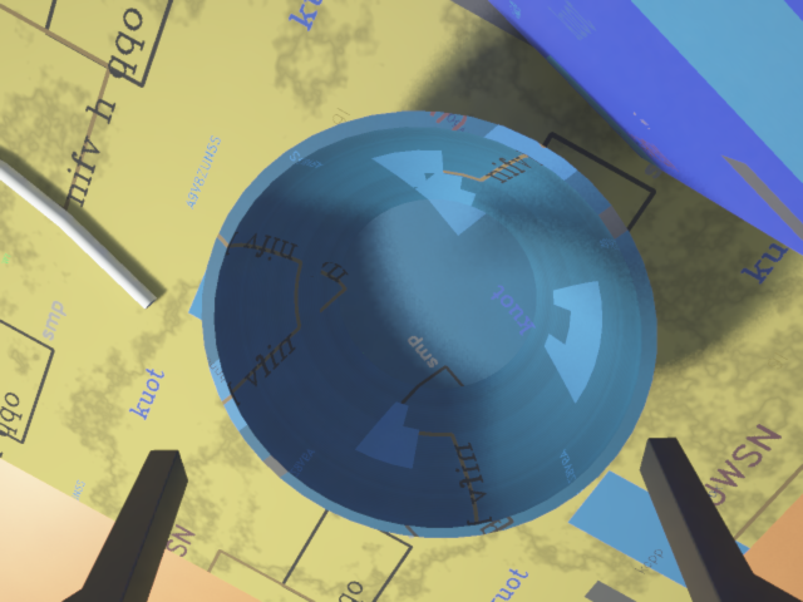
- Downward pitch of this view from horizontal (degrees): 69 degrees
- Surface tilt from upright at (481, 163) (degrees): 31 degrees
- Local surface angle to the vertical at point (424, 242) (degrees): 90 degrees
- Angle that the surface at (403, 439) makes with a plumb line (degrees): 35 degrees
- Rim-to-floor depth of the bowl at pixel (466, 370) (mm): 40 millimeters
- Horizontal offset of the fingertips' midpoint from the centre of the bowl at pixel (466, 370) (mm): 18 millimeters
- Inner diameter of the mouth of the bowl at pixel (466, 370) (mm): 109 millimeters
